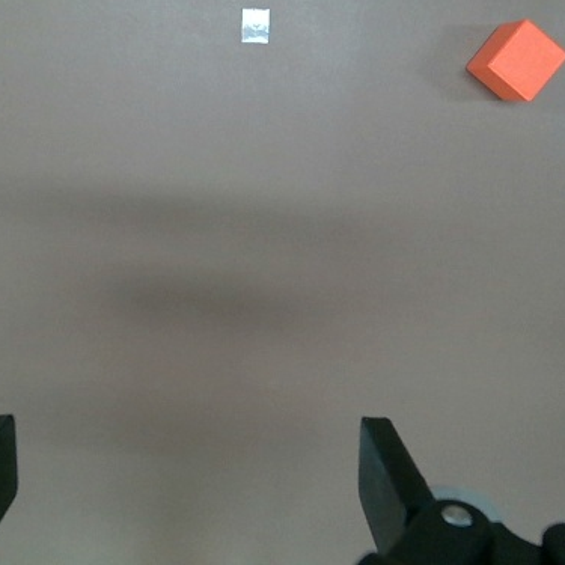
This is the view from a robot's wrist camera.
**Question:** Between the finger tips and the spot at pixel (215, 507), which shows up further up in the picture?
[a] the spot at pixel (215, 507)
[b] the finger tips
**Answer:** [b] the finger tips

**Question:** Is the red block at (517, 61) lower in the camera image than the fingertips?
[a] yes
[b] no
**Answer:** [b] no

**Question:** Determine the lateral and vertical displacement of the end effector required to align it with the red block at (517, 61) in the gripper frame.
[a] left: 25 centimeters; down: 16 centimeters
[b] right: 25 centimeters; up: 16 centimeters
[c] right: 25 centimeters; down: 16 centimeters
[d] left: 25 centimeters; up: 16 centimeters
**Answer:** [b] right: 25 centimeters; up: 16 centimeters

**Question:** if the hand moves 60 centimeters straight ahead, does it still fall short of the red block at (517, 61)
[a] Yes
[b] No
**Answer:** [b] No

